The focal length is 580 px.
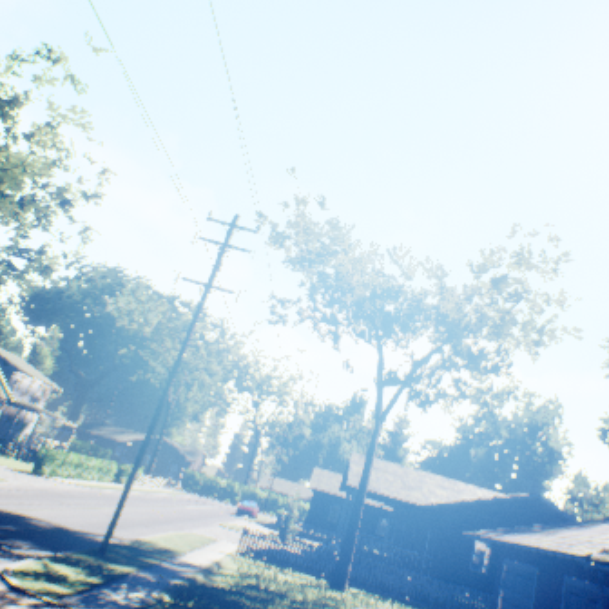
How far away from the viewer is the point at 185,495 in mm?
75201

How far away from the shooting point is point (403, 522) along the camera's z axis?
4586 cm

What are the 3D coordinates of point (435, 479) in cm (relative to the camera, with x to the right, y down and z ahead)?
(878, 1114, 3770)

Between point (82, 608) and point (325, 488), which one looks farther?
point (325, 488)

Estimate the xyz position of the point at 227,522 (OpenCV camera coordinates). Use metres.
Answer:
(-5.40, 16.47, 47.11)

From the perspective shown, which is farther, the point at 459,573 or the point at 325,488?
the point at 325,488

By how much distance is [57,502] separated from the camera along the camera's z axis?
30.6 metres

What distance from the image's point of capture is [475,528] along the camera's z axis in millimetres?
32888

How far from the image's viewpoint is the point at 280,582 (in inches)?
903

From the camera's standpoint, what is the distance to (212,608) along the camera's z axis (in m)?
15.7

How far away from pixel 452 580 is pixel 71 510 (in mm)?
19740

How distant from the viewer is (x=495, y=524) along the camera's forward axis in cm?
3291

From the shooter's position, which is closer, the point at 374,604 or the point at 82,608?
the point at 82,608

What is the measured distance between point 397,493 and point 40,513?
707 inches

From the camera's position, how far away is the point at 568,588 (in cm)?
1547

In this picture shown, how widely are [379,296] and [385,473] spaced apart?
42.7 ft

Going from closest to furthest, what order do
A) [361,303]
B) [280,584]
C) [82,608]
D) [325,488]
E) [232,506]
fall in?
[82,608] < [280,584] < [361,303] < [325,488] < [232,506]

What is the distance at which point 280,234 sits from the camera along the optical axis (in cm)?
2972

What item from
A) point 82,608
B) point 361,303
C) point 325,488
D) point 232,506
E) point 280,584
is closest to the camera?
point 82,608

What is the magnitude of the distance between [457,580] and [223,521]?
73.9 ft

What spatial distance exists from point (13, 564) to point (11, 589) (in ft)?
6.68

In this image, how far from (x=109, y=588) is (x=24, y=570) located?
6.21 feet

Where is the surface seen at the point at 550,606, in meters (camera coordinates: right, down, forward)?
(6.99, 8.38, 16.22)
